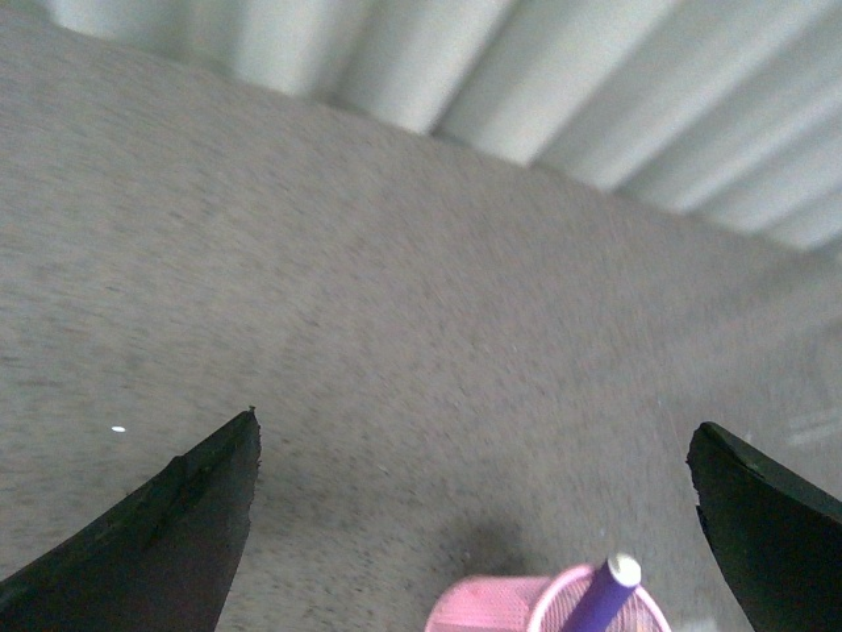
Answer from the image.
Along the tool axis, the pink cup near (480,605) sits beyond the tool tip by 85 millimeters.
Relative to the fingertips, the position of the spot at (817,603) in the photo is lower.
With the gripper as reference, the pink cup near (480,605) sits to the right.
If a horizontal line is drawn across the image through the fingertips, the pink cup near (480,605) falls below it.
